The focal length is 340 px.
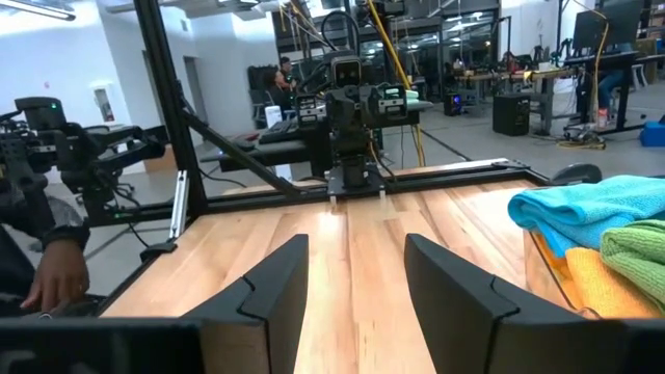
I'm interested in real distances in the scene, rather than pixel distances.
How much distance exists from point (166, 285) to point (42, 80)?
5.225 metres

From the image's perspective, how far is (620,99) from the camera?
3.851 metres

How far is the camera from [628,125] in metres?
3.980

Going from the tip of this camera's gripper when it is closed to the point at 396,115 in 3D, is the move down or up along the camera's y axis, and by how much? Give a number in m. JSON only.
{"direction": "up", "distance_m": 0.142}

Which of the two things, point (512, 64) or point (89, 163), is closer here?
point (89, 163)

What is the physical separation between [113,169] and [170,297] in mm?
496

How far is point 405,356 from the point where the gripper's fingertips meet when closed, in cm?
25.8

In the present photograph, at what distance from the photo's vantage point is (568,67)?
153.51 inches

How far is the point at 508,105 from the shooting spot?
15.307ft

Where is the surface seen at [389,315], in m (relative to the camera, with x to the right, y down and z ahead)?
(0.065, 0.141, 0.373)

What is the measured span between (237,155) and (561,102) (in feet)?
17.715

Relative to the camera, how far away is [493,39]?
4975mm

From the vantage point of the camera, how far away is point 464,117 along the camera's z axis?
5.627 metres

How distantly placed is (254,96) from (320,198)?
4667mm

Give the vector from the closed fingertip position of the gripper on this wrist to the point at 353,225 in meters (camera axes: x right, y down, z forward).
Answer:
(0.031, 0.049, 0.505)

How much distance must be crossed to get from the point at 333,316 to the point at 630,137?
5066 millimetres

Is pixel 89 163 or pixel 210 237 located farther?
pixel 89 163

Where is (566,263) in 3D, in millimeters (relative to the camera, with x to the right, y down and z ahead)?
(197, 62, 279)

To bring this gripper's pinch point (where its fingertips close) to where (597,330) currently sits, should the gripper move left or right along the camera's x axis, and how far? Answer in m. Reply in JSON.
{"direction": "right", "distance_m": 0.022}

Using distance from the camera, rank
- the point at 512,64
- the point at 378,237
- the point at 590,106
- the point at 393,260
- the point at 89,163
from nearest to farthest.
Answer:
the point at 393,260
the point at 378,237
the point at 89,163
the point at 590,106
the point at 512,64

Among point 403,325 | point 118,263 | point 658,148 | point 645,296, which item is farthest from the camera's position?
point 658,148

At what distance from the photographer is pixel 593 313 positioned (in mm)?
233

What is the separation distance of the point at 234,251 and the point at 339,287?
0.222 m

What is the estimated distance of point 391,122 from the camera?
1.877ft

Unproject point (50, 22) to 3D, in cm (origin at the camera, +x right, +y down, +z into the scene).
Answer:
(-343.2, -203.7, 407.7)

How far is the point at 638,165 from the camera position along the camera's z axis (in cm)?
304.6
